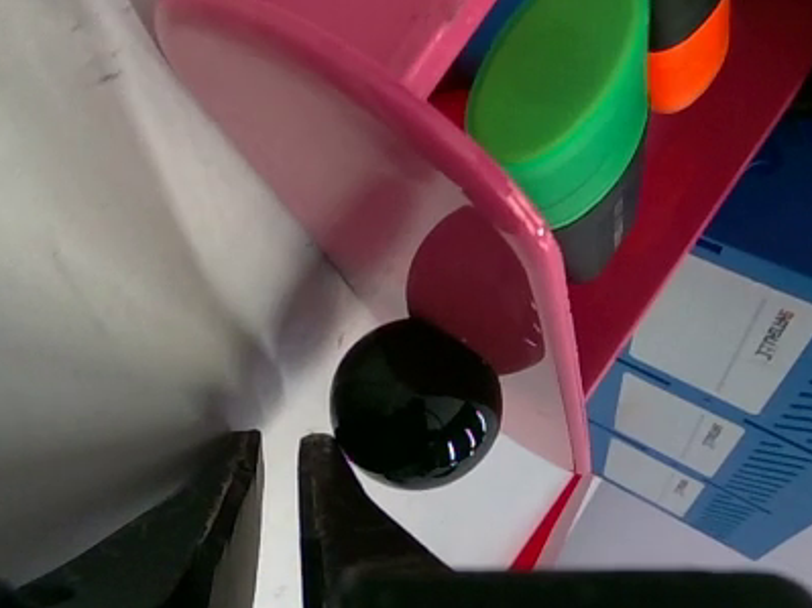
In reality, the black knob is 3.0 cm wide.
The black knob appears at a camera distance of 13.2 cm.
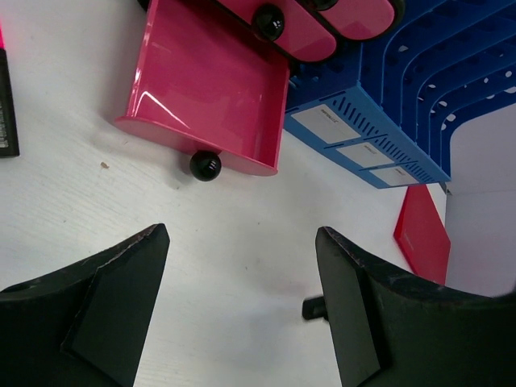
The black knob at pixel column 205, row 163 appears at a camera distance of 29.5 cm.
